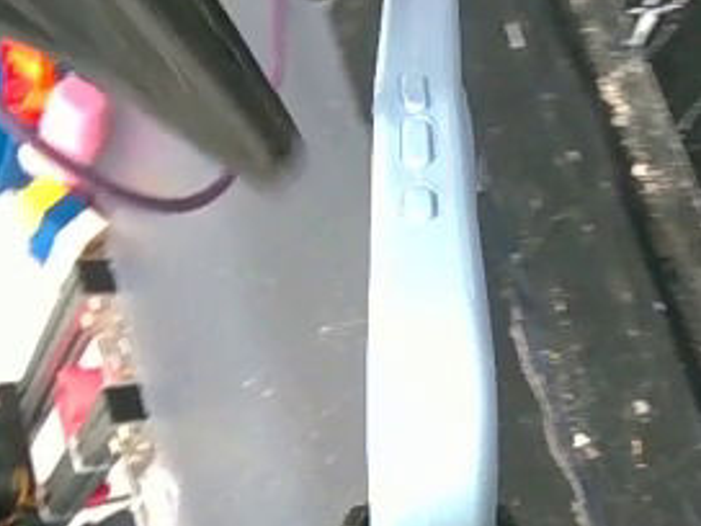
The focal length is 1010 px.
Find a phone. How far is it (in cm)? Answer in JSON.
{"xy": [431, 375], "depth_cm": 10.1}
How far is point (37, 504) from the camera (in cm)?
94.9
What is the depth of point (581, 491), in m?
0.37
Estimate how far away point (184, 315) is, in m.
0.68
